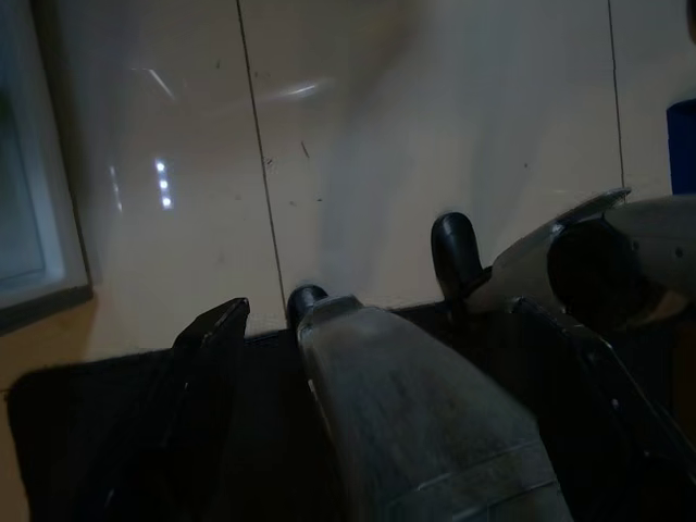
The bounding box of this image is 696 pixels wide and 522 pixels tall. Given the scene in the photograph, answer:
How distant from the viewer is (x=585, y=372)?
77 mm

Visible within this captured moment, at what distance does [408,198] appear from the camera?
2.015ft

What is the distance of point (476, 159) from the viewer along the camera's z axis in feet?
2.039

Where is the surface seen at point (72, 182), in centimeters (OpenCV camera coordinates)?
(-34.0, -9.8, 53.2)

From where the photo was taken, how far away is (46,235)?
0.484 metres

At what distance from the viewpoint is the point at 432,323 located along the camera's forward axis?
63.6 cm

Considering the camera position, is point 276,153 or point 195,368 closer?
point 195,368

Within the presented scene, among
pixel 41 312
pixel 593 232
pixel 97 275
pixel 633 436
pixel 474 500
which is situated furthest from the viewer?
pixel 97 275

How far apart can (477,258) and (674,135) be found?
1.243 ft

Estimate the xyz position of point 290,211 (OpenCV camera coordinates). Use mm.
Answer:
(-78, -69, 598)

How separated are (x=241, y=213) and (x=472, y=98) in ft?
1.178

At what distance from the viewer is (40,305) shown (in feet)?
1.427

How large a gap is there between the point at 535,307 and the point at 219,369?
2.75 inches

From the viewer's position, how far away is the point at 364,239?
61.4cm

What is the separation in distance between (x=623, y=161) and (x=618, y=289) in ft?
1.477

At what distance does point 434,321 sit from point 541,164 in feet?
0.914

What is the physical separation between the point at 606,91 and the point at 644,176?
0.144 meters

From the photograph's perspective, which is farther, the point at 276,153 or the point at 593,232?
the point at 276,153

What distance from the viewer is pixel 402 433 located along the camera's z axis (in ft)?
0.443

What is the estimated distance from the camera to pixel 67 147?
52.3 centimetres

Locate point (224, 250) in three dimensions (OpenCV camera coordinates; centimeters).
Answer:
(-16.8, -1.5, 59.2)

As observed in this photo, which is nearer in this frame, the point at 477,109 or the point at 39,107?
the point at 39,107

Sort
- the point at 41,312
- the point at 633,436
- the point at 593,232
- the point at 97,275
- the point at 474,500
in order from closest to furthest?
1. the point at 633,436
2. the point at 474,500
3. the point at 593,232
4. the point at 41,312
5. the point at 97,275
